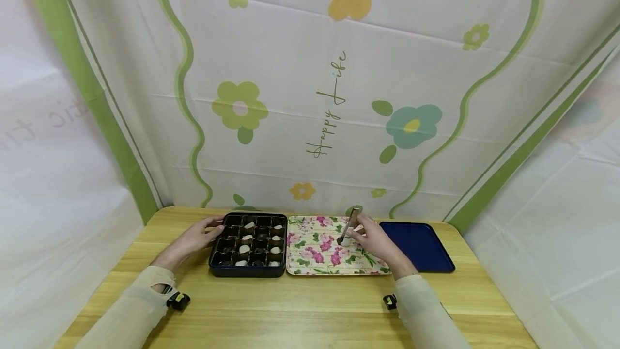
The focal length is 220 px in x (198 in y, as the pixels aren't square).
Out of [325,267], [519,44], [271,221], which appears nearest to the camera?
[519,44]

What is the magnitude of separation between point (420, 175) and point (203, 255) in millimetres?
649

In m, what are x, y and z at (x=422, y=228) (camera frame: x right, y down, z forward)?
(0.382, 0.202, 0.767)

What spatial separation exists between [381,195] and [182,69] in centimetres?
63.3

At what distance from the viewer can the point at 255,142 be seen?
1.910 feet

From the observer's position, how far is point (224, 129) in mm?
554

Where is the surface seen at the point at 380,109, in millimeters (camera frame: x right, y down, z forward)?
(163, -169, 524)

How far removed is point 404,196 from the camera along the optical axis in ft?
2.352

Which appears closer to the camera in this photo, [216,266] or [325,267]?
[216,266]

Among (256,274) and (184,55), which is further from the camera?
(256,274)

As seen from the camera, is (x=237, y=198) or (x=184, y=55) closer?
(x=184, y=55)

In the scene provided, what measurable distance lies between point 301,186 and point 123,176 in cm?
44.7

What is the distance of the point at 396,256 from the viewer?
1.649ft

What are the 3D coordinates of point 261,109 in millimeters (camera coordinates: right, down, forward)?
(-113, -167, 519)

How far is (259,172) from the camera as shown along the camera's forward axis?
2.127ft

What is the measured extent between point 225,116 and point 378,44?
0.368 meters

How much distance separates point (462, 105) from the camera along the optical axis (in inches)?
20.35

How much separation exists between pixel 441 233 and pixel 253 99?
0.736 metres

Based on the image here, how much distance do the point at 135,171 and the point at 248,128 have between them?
0.324 m

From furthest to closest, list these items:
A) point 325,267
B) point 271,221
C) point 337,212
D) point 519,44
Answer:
point 337,212
point 271,221
point 325,267
point 519,44

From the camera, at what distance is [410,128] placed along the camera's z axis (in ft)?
1.824

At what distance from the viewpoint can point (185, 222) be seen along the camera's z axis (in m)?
0.683

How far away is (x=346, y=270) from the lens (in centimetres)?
60.6
